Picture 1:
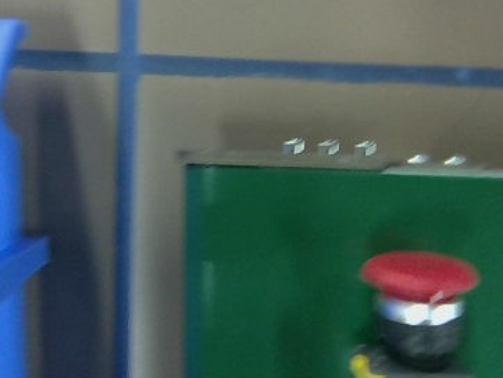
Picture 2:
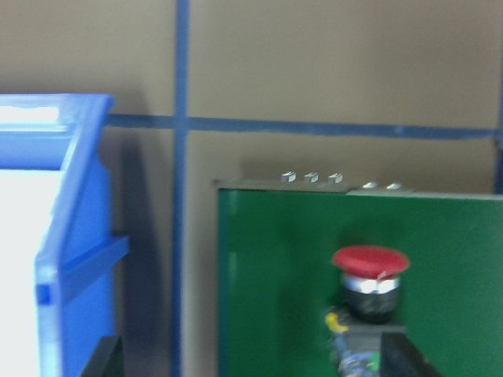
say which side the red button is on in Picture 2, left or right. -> right
